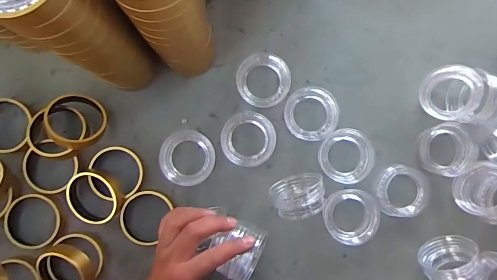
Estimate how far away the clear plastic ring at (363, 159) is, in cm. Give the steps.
Opposite edges: (317, 156), (374, 156)
Actual size ≈ 7.5 cm
Size in pixels = 374 - 317 = 57 px
Focal length ≈ 340 px
Distance = focal length × actual size / size in pixels = 340 × 7.5 / 57 = 44.7 cm
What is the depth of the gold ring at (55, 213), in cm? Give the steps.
Opposite edges: (3, 221), (61, 221)
Actual size ≈ 7.6 cm
Size in pixels = 61 - 3 = 58 px
Distance = focal length × actual size / size in pixels = 340 × 7.6 / 58 = 44.6 cm
